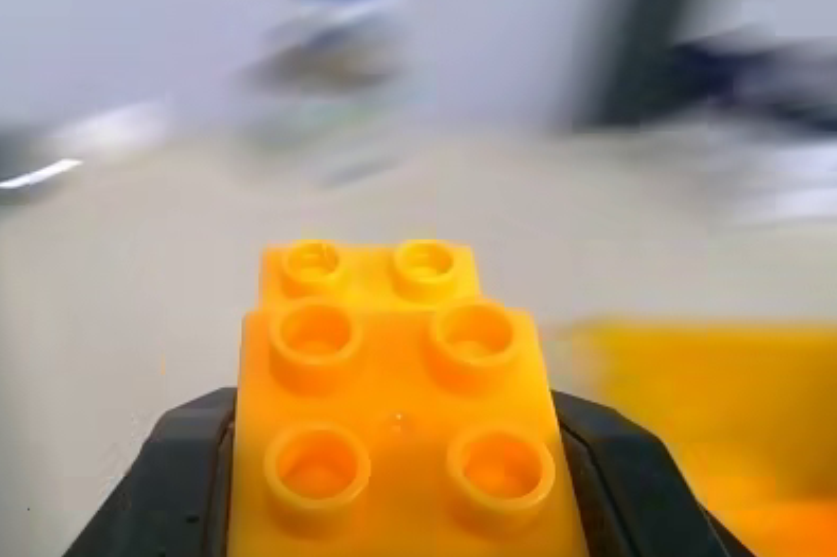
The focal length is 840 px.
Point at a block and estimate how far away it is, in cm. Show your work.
Pixel: (420, 272)
Opposite edges: (261, 274), (475, 274)
Span in the image = 475 - 261 = 214 px
True span ~ 2.5 cm
Depth = focal length * true span / span in the image = 840 * 2.5 / 214 = 9.8 cm
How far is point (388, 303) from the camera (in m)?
0.10
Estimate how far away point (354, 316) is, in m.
0.09
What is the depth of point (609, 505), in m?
0.07
